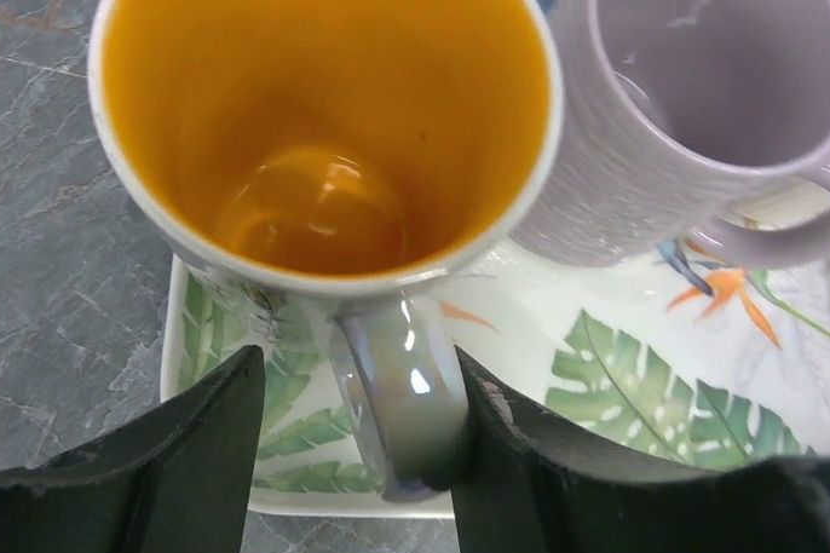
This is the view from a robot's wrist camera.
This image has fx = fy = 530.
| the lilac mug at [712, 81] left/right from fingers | 14.0 cm to the right. |
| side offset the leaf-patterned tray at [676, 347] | 14.2 cm to the right. |
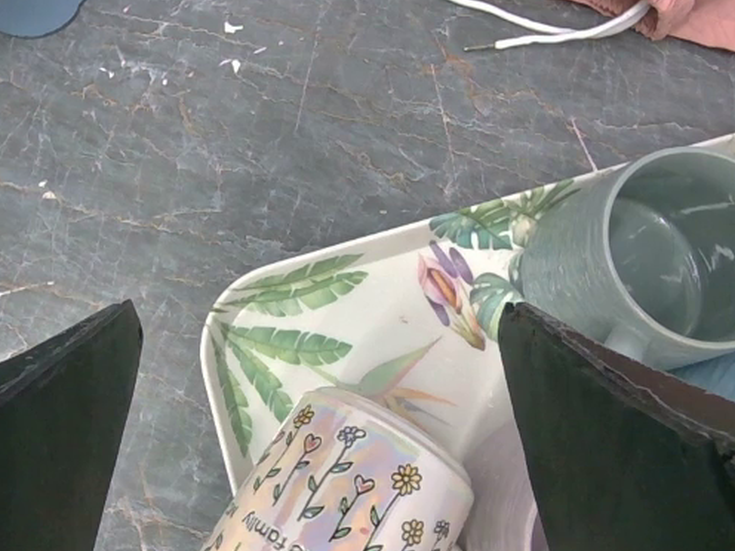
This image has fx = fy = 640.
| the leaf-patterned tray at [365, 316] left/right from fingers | 2.3 cm to the right. |
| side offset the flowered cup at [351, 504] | 1.2 cm to the right. |
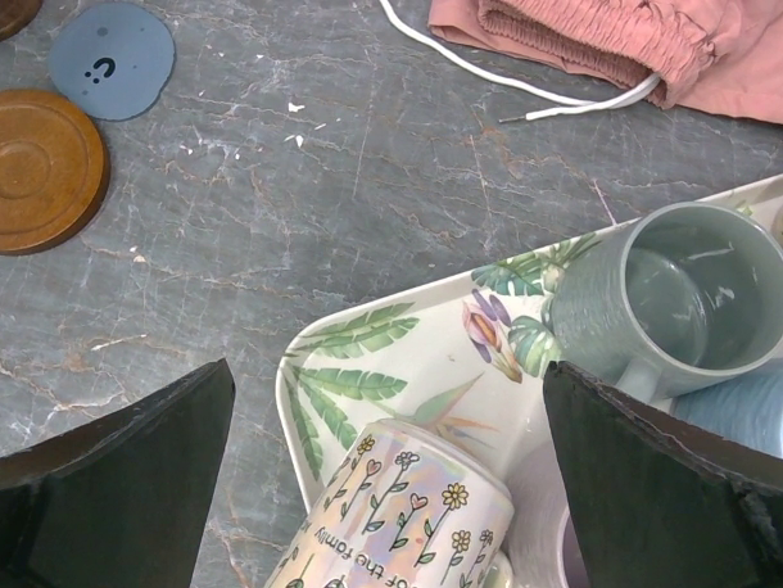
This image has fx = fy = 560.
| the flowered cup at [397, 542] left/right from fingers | 0.3 cm to the right. |
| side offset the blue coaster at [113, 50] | 18.9 cm to the left. |
